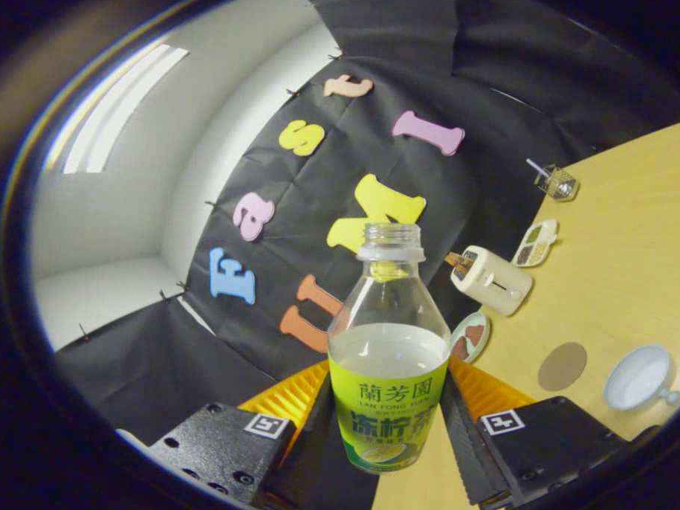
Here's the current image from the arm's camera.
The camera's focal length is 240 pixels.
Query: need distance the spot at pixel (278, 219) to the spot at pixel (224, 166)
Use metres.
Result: 0.626 metres.
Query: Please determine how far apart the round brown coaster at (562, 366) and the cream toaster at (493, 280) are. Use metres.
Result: 0.286 metres.
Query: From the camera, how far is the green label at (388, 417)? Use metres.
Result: 0.085 metres.
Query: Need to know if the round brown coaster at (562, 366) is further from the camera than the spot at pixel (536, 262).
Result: No.
